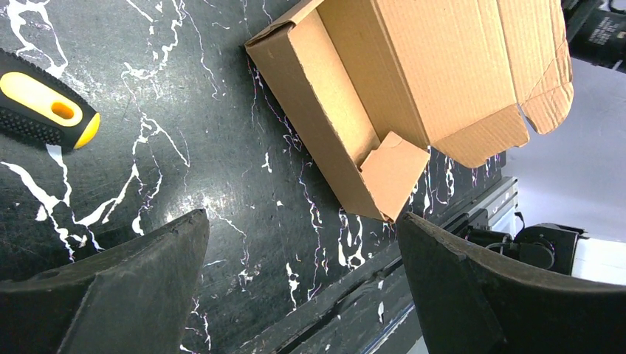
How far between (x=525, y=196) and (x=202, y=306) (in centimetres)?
73.7

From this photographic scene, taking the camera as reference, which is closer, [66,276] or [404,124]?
[66,276]

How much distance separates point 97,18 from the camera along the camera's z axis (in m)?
0.17

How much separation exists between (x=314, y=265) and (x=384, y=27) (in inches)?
8.47

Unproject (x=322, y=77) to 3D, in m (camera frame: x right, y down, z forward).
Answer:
(0.014, -0.092, 0.286)

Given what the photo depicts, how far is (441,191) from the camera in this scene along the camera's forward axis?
461 millimetres

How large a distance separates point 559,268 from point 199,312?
44.2 cm

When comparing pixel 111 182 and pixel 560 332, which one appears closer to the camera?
pixel 560 332

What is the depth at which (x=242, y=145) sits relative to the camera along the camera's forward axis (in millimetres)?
234

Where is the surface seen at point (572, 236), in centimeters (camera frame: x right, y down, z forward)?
(33.9, 7.2, 40.2)

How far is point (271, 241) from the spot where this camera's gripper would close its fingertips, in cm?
11.5

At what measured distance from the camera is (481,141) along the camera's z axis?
0.974 feet

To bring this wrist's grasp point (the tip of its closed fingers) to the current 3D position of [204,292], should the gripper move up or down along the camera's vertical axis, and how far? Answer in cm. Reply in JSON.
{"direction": "down", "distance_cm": 6.0}

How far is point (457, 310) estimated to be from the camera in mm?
92

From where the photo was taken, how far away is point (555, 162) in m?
0.64

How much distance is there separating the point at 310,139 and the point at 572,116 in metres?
0.61

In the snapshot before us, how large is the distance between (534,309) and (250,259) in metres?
0.21

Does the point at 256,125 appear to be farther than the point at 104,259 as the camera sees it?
Yes

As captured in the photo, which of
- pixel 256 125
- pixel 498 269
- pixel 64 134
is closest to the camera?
pixel 498 269

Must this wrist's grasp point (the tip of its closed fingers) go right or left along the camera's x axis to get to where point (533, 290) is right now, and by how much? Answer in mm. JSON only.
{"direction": "right", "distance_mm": 47}

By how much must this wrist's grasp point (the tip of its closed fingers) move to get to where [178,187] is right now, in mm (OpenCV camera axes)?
(-80, -13, 55)

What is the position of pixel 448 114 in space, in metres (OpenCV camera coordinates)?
(0.137, -0.063, 0.308)

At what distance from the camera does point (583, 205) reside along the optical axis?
0.63m

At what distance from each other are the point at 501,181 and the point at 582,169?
0.14m

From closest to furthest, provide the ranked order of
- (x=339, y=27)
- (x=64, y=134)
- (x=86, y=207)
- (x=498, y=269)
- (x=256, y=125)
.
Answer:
(x=498, y=269) → (x=64, y=134) → (x=86, y=207) → (x=256, y=125) → (x=339, y=27)

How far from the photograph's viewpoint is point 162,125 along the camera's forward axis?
196 millimetres

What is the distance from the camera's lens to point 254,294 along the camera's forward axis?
0.25 meters
